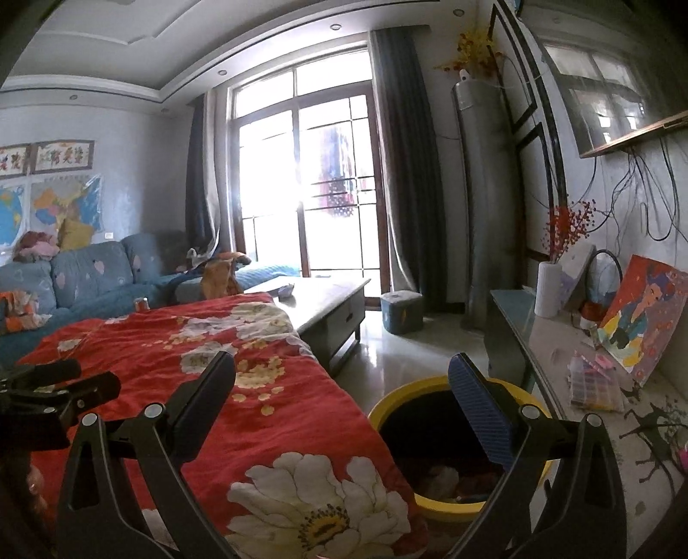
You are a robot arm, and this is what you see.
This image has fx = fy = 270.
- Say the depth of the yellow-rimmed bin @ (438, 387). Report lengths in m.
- ~0.39 m
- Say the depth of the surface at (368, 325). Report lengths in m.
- ~2.00 m
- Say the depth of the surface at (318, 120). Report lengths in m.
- ~2.28 m
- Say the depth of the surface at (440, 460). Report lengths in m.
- ~0.36 m
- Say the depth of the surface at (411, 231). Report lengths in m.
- ~1.88 m
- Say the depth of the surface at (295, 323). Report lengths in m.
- ~1.00 m
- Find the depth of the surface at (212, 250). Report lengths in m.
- ~2.50 m
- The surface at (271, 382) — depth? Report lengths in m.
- ~0.33 m
